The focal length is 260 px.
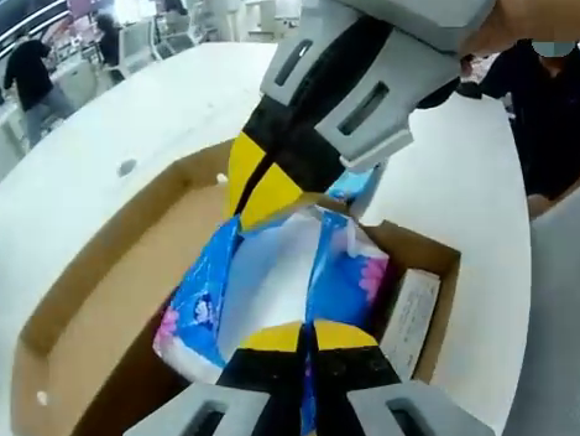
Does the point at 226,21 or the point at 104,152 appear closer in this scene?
the point at 104,152

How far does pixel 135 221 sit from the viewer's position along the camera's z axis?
0.256m

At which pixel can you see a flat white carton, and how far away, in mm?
(408,318), 149 mm

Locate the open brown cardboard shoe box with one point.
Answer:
(89, 330)

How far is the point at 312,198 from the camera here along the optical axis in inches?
4.66

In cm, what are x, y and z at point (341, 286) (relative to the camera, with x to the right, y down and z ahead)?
(2.9, 3.9, 14.4)

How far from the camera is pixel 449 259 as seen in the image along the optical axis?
0.511 ft

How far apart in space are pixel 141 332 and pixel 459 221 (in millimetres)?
335

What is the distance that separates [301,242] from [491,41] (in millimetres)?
150

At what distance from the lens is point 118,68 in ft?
5.646

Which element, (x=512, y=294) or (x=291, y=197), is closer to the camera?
(x=291, y=197)

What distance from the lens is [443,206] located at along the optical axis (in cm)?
28.7

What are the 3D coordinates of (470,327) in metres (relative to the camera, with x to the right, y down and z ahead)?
(0.171, 0.109, 0.191)

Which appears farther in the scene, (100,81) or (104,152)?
(100,81)

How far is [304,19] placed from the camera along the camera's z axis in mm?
101

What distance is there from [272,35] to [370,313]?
4980 mm

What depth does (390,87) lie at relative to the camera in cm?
8.7

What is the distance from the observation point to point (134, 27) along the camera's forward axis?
5.140 ft

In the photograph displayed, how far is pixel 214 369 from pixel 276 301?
0.051 meters
